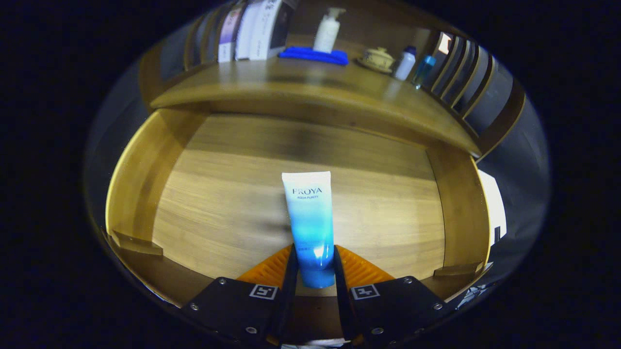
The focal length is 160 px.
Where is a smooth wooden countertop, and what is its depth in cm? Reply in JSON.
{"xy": [291, 92], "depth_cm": 12.8}
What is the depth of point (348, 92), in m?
0.147
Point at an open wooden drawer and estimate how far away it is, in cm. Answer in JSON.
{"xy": [218, 204], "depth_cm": 17.4}
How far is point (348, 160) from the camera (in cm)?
23.1
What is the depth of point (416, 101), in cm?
19.2
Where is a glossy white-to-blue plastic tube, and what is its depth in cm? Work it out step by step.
Pixel: (311, 223)
Endpoints: (292, 231), (333, 228)
Apparent span = sqrt((333 - 292)**2 + (231 - 228)**2) = 41 px
Real span ~ 3.2 cm
Depth = focal length * real span / apparent span = 160 * 3.2 / 41 = 12.5 cm
